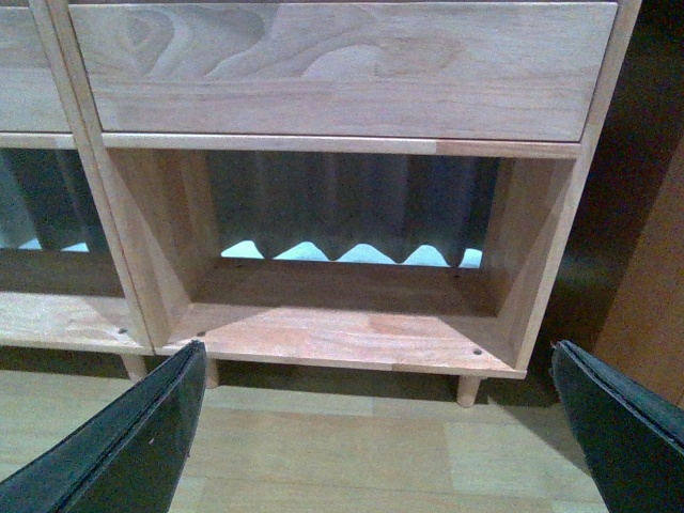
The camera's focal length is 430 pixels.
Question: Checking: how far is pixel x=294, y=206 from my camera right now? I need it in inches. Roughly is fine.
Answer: 34 inches

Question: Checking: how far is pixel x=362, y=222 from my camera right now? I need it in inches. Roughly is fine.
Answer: 34 inches

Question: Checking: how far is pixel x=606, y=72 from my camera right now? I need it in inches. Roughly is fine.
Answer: 15 inches

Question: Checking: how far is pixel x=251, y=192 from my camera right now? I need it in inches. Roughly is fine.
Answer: 33 inches

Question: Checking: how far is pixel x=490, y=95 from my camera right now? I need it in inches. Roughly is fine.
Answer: 16 inches

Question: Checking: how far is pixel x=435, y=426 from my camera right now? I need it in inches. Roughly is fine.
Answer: 29 inches

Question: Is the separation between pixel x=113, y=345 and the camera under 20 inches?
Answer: no

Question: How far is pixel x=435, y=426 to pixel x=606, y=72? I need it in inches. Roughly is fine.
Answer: 23 inches

